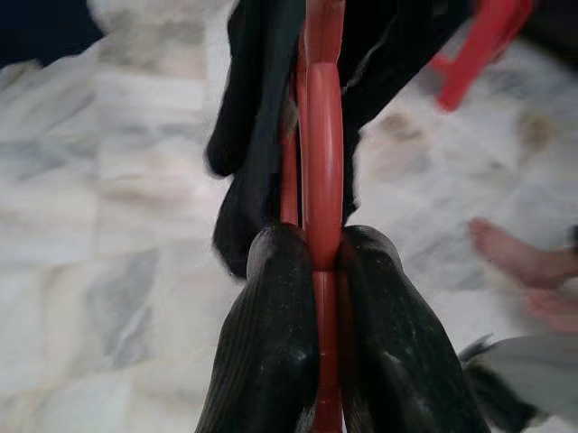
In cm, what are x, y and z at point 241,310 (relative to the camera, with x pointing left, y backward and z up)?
(1.0, -6.6, -1.7)

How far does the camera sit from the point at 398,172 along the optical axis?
97.1 centimetres

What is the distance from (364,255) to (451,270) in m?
0.898

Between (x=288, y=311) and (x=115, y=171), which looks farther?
(x=115, y=171)

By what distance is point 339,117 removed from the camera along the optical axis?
8.8cm

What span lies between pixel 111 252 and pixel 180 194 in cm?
20.1

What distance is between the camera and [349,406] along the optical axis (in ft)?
0.221

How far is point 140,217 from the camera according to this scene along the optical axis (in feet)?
2.786

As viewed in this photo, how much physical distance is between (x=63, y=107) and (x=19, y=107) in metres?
0.109

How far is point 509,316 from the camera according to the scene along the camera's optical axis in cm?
85.6

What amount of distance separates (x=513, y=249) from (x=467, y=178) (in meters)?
0.228

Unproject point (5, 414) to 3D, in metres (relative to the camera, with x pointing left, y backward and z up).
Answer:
(0.535, -0.674, -0.368)

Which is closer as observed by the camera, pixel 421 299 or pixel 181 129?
pixel 421 299

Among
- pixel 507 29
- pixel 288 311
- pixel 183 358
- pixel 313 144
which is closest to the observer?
pixel 288 311

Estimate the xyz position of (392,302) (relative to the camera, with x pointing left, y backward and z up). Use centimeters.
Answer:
(-1.7, -6.2, -1.5)

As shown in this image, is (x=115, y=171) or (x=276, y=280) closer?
(x=276, y=280)

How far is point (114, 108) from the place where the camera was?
37.49 inches

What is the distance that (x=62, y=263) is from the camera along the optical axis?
0.807 m

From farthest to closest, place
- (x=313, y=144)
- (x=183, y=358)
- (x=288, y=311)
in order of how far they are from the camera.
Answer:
(x=183, y=358)
(x=313, y=144)
(x=288, y=311)

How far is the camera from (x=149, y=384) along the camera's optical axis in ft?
2.332

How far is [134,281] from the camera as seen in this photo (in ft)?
2.611

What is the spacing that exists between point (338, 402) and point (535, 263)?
0.943 m

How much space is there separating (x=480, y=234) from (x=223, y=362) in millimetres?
979
